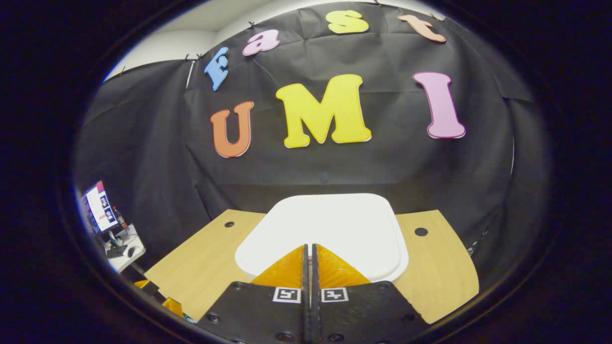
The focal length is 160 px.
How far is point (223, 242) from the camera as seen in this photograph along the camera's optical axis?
557 mm

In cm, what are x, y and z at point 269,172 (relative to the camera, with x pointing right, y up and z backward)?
(-16.6, -0.5, -71.8)

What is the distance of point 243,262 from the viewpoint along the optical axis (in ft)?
0.485

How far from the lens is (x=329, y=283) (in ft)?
0.252

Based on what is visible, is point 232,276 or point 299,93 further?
point 299,93

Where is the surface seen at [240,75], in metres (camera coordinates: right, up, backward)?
(-0.350, 0.575, -0.626)

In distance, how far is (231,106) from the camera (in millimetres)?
694

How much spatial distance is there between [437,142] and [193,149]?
4.186 ft

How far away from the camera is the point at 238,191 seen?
814mm

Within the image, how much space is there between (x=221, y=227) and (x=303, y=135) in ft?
2.125

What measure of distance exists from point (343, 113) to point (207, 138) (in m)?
0.766

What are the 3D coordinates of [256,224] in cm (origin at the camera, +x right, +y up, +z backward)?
(-24.1, -28.3, -70.0)

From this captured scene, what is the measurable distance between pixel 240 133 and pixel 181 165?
555 millimetres

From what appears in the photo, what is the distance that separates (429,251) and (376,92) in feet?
2.152

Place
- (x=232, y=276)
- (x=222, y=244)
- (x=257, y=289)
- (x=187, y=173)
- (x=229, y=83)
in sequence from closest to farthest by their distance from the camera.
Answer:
(x=257, y=289), (x=232, y=276), (x=222, y=244), (x=229, y=83), (x=187, y=173)

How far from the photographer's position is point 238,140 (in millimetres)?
727

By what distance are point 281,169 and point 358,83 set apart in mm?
518

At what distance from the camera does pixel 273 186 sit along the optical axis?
2.394 feet

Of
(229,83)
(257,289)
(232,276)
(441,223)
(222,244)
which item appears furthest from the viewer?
(229,83)

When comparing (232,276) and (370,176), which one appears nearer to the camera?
(232,276)

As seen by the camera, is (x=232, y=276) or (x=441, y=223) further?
(x=441, y=223)

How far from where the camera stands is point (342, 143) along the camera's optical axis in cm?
58.0

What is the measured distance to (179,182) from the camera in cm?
80.9
